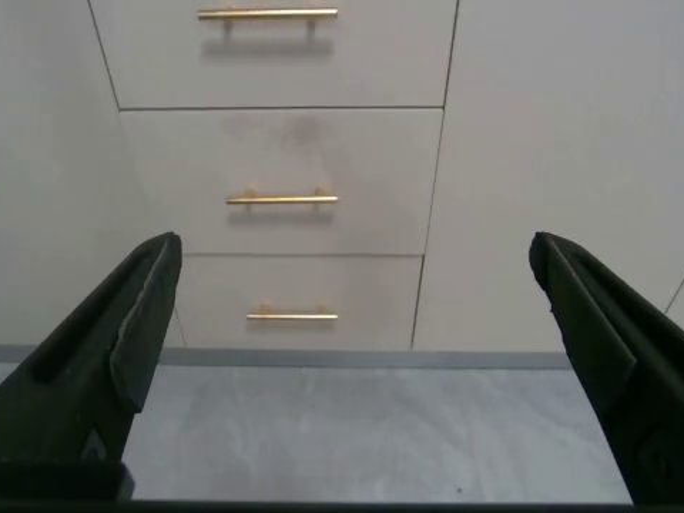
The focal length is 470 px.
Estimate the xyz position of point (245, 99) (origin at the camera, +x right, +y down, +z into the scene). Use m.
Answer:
(-0.114, -0.185, 0.545)

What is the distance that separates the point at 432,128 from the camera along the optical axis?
1.866 feet

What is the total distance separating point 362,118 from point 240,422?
0.547m

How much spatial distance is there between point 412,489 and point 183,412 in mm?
408

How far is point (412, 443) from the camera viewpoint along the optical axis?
2.547 feet

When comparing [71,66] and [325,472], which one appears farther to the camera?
[325,472]

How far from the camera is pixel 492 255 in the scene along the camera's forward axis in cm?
67.9

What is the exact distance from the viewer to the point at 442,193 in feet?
2.030

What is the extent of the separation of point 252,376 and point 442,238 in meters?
0.449

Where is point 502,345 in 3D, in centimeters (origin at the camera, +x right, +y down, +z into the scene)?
(26.5, 14.9, 78.7)

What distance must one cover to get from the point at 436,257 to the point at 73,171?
0.509m

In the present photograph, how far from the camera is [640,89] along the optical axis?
1.786ft

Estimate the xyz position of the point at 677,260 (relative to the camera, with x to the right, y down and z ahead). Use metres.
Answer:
(0.488, 0.005, 0.695)

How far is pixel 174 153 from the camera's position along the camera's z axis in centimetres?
58.4

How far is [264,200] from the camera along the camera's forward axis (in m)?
0.606

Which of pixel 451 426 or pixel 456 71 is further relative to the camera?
pixel 451 426

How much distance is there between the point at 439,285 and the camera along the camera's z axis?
27.91 inches

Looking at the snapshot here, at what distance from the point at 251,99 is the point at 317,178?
12.7 cm

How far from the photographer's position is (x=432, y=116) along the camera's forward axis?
560 mm

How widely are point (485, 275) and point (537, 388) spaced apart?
306mm
